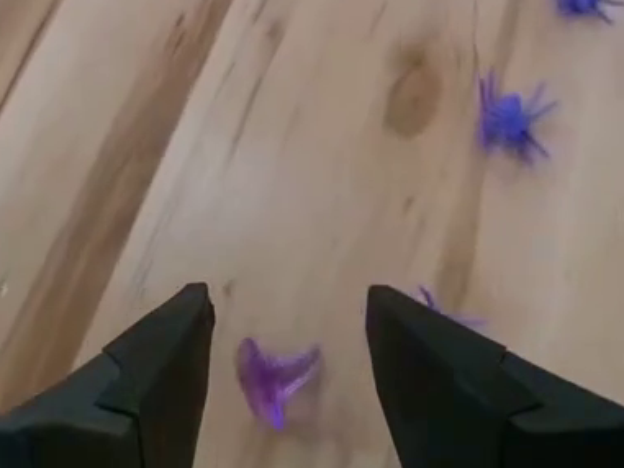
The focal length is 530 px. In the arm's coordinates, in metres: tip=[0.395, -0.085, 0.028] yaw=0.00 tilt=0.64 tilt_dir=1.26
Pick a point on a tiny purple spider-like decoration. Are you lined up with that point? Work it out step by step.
Tiny purple spider-like decoration: pixel (271, 377)
Spot straight below the gripper: (256, 323)
Gap right in the picture: about 0.005 m
Gap up in the picture: about -0.014 m
Picture right, in the arm's axes = (cos(yaw), sin(yaw)) = (cos(0.00), sin(0.00)) = (1.000, 0.000)
Picture up, in the arm's axes = (-sin(yaw), cos(yaw)) = (0.000, 1.000)
Move = gap right * picture right + gap up * picture up = 0.005 * (1.000, 0.000) + (-0.014) * (0.000, 1.000) = (0.005, -0.014) m
Target = tip + move = (0.395, -0.085) + (0.005, -0.014) = (0.400, -0.099) m
Distance to move = sqrt(0.005^2 + (-0.014)^2) = 0.015 m
Lined up (within 0.02 m)? 0.015 < 0.02, so yes
